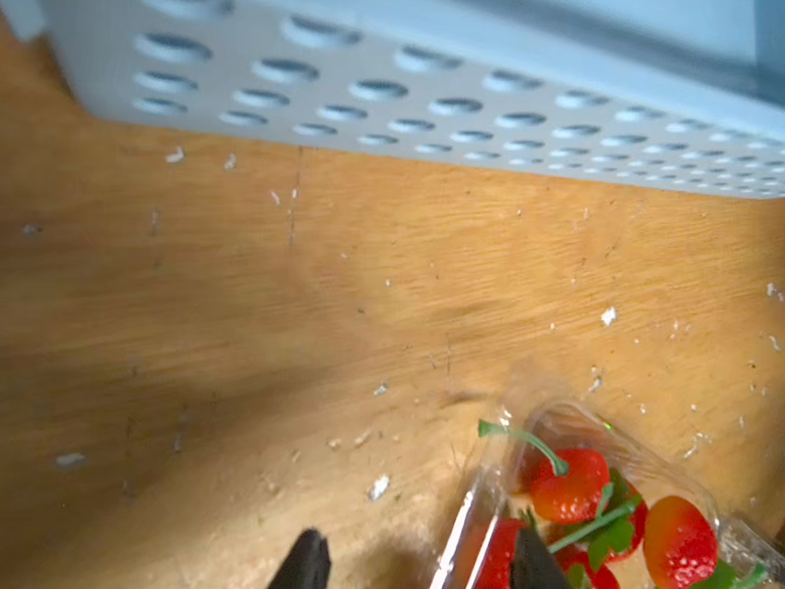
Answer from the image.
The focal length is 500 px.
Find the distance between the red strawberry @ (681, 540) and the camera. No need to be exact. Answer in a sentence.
The red strawberry @ (681, 540) appears at a camera distance of 17 cm.
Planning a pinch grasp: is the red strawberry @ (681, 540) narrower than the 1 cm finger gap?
No
